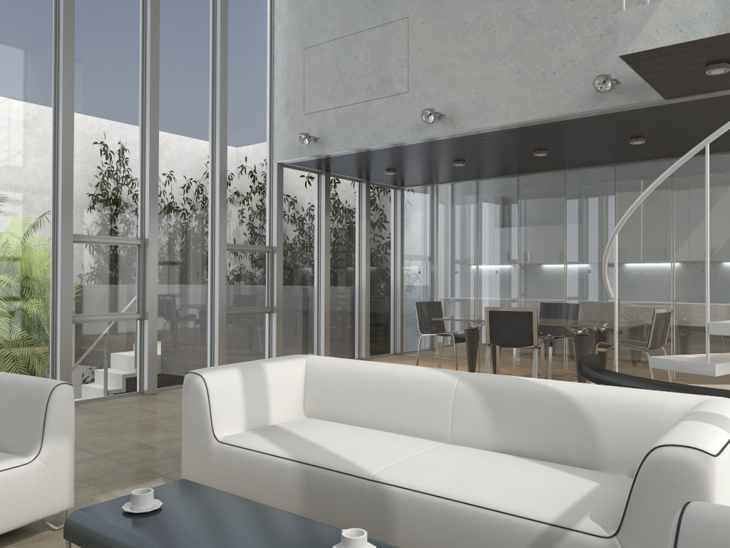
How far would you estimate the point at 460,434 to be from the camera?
3156mm

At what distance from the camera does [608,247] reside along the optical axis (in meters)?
3.80

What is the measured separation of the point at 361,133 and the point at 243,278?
2259 mm

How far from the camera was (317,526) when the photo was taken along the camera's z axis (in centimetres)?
206

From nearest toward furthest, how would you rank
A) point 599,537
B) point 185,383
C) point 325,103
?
point 599,537
point 185,383
point 325,103

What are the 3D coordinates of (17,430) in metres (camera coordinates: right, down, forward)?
(-1.64, 0.74, 2.99)

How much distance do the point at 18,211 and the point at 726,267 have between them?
7487 millimetres

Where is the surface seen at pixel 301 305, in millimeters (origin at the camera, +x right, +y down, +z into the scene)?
(-859, 427, 8508)

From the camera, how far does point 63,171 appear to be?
586cm

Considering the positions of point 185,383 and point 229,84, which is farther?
point 229,84

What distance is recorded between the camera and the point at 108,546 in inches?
78.7

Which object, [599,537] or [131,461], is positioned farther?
[131,461]

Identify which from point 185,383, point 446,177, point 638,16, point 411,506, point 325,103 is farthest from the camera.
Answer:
point 446,177

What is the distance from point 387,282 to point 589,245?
317cm

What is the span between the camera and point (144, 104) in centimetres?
662

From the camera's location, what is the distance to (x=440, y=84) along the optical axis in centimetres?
654

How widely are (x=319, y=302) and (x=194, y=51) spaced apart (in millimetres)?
3578

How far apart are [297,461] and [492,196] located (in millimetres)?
6929

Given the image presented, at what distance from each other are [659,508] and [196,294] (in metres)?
5.96

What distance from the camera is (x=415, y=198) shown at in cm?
1002

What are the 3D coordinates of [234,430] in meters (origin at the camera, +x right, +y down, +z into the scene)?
(-0.70, 0.84, 3.39)

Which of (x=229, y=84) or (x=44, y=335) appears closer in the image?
(x=44, y=335)

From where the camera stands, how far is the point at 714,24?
387 cm
